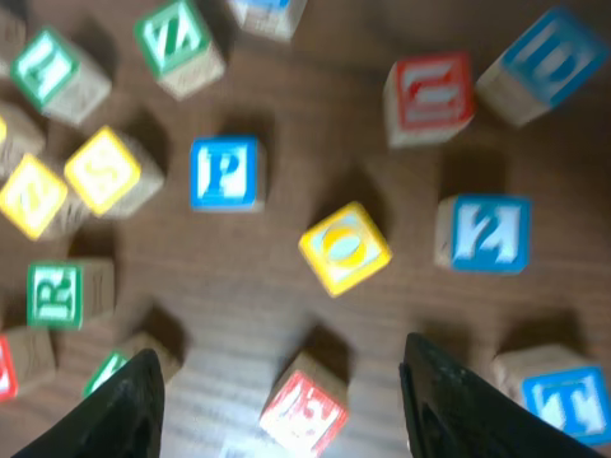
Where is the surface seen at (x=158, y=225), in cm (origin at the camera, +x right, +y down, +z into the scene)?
(-8.0, -0.2, 21.7)

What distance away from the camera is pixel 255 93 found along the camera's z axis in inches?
8.43

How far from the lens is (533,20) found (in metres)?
0.206

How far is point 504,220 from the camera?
17.7cm

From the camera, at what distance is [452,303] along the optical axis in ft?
0.682

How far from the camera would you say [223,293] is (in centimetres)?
21.5

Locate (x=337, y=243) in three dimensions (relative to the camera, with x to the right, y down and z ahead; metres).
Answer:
(0.014, 0.006, 0.181)

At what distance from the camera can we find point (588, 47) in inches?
6.88

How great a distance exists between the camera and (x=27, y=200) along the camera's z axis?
0.624 ft

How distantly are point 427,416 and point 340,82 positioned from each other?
170 millimetres

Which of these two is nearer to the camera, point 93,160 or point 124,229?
point 93,160

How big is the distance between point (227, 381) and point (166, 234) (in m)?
0.084

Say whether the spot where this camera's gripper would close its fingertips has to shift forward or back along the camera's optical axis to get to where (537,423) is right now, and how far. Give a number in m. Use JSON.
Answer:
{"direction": "back", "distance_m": 0.033}

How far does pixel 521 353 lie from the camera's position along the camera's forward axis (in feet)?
0.663

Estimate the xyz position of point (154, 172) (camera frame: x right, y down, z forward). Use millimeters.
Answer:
(-78, -29, 206)

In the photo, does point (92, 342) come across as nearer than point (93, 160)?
No

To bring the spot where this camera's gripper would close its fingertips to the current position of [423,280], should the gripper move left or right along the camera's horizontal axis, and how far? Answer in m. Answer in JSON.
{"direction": "right", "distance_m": 0.066}

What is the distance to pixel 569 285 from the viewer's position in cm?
20.5

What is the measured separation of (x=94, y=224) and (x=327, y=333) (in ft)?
0.458

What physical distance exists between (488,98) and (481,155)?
0.027 metres

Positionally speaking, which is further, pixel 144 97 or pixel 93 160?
pixel 144 97

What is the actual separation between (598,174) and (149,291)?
0.754ft

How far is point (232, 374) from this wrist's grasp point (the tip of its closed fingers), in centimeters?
13.1

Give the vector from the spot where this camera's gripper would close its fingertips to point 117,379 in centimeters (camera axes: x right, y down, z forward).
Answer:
(-2.8, -0.6, -1.9)
